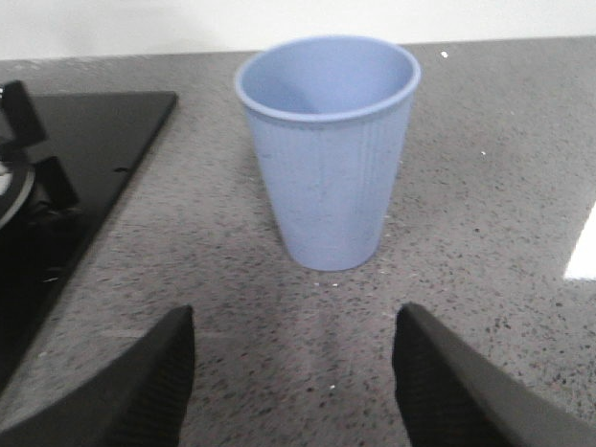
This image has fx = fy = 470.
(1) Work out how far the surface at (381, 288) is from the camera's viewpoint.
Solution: The depth is 25.3 cm.
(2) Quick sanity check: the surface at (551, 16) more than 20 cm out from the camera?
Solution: Yes.
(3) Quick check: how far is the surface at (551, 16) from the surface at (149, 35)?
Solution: Straight line: 40.7 cm.
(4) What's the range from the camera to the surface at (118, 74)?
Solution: About 47.5 cm from the camera.
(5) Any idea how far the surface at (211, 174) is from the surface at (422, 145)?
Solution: I'd say 15.7 cm.
